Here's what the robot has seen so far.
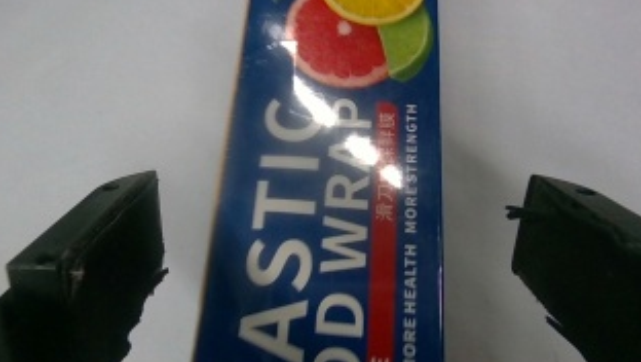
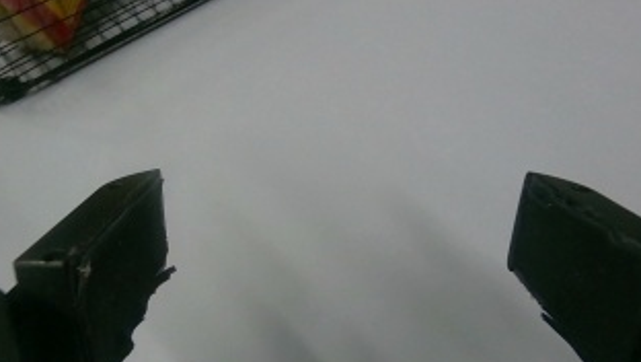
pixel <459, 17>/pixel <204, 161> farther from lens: pixel <459, 17>
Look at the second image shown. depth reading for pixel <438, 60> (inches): 10
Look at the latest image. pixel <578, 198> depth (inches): 3
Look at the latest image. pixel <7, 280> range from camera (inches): 7
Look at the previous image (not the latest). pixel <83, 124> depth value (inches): 7
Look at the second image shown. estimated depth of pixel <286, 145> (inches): 9
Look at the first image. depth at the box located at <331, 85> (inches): 4
